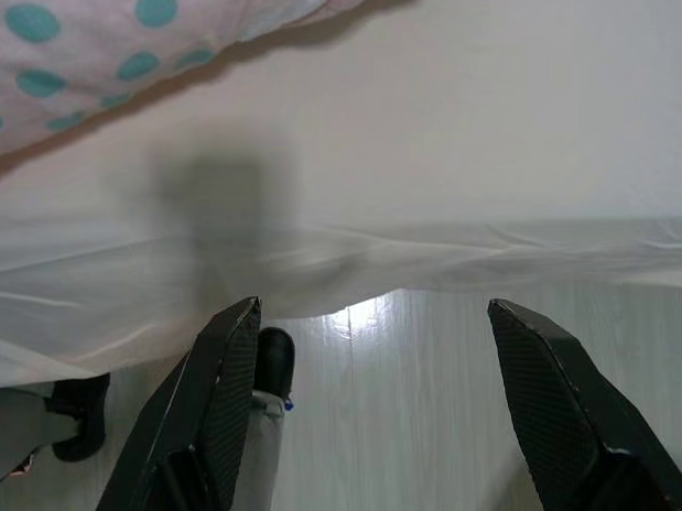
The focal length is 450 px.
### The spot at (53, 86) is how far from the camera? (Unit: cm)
about 15.5 centimeters

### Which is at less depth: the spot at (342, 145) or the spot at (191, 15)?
the spot at (191, 15)

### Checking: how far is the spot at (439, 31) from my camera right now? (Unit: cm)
about 24.0 centimeters

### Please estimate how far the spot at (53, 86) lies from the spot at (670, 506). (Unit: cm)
about 19.7 centimeters

